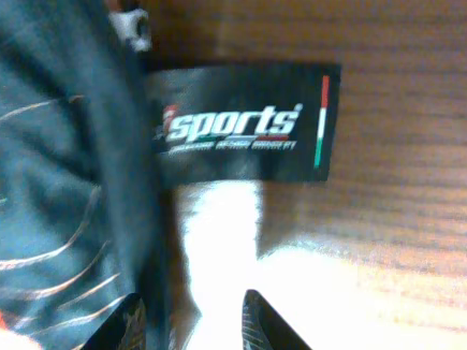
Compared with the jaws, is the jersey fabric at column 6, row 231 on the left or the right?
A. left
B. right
A
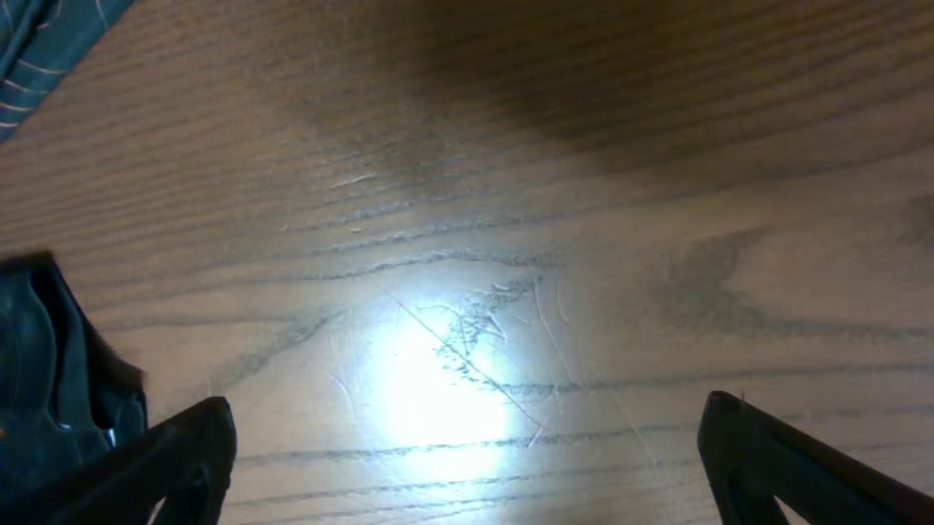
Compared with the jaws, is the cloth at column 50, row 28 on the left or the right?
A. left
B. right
A
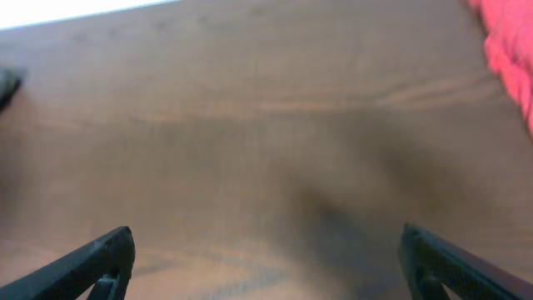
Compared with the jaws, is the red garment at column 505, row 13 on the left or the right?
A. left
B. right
B
